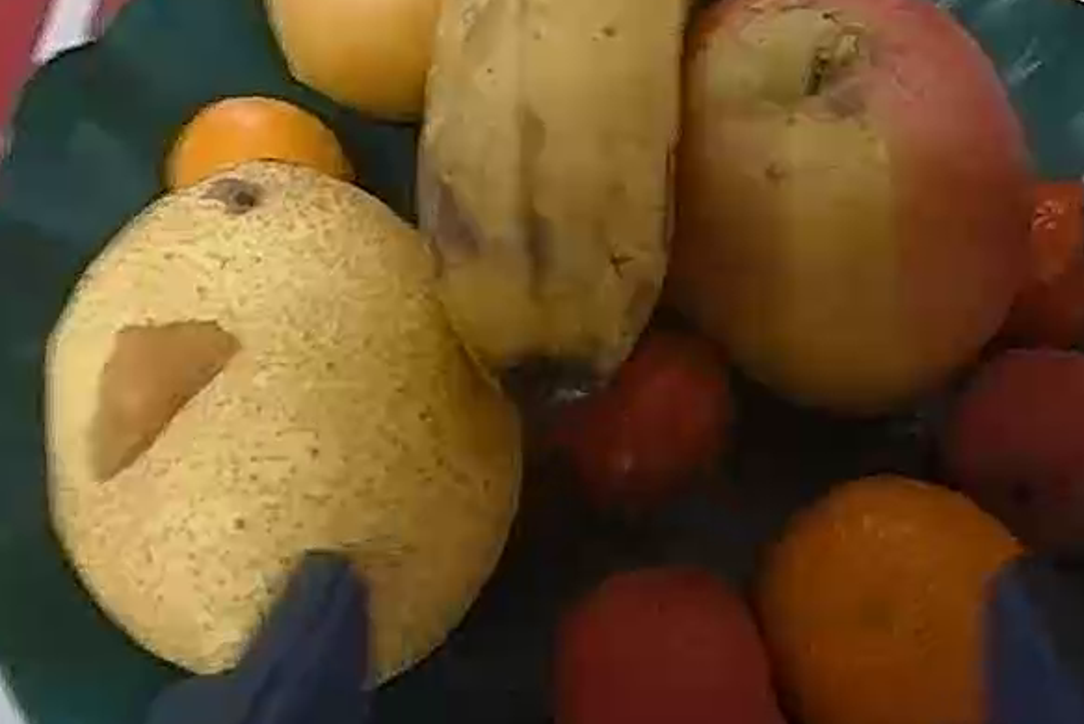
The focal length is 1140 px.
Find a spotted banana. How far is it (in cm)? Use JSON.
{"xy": [568, 107], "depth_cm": 13.1}
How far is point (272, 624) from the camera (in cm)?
9.4
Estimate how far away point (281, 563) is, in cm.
12.0
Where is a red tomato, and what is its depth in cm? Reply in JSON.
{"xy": [672, 687], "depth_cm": 13.7}
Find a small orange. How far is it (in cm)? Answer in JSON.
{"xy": [882, 602], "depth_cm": 14.4}
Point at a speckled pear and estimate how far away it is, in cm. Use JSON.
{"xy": [281, 440], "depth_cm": 12.3}
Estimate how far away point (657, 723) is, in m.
0.14
